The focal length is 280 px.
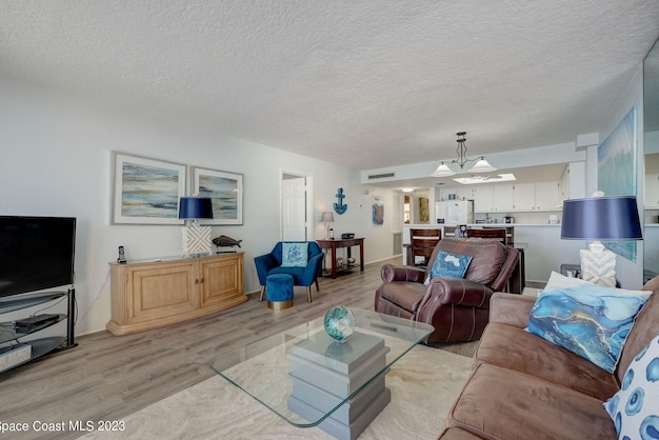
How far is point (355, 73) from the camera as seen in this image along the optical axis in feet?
7.99

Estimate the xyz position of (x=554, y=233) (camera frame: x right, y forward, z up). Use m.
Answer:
(3.91, 4.87, -0.23)

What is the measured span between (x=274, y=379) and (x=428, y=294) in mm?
1457

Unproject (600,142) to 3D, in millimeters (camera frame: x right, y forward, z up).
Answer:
(3971, 4117, 1132)

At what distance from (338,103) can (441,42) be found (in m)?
1.24

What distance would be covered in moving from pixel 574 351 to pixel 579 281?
57 centimetres

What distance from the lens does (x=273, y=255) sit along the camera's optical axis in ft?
14.0

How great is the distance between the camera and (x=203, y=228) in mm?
3546

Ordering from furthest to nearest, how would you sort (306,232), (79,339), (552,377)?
1. (306,232)
2. (79,339)
3. (552,377)

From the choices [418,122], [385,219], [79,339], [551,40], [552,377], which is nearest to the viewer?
[552,377]

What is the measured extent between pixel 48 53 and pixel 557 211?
8.79m

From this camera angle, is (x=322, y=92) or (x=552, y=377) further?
(x=322, y=92)

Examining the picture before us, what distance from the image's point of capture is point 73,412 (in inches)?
65.7

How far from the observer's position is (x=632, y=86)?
2549mm

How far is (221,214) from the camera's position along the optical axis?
13.3 ft

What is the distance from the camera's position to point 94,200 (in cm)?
294

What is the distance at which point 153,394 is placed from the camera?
183 centimetres

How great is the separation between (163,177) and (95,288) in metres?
1.42

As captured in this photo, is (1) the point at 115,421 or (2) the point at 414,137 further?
(2) the point at 414,137

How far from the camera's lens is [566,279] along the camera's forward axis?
5.93ft

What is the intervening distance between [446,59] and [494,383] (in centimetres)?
226

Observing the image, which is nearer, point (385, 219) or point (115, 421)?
point (115, 421)

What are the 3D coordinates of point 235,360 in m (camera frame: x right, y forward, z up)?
(-0.54, 1.59, -0.80)
